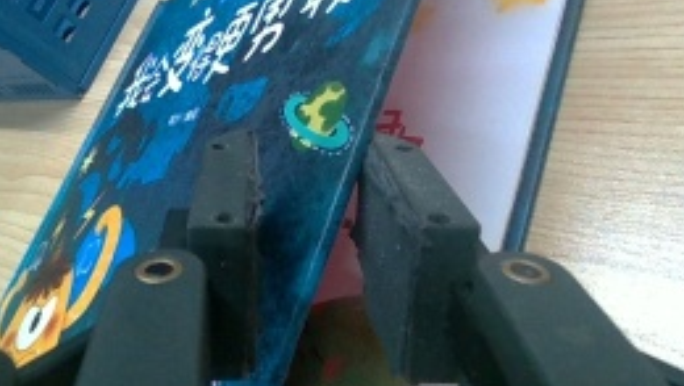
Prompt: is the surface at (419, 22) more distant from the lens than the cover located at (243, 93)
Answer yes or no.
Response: Yes

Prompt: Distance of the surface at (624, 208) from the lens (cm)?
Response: That's 13.6 cm.

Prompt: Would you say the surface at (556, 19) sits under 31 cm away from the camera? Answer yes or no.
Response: Yes

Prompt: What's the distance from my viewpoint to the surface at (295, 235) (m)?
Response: Maybe 0.094 m.

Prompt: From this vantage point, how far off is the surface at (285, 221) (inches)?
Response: Maybe 3.9 in.

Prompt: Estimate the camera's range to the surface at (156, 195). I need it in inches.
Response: It's about 6.8 in away.

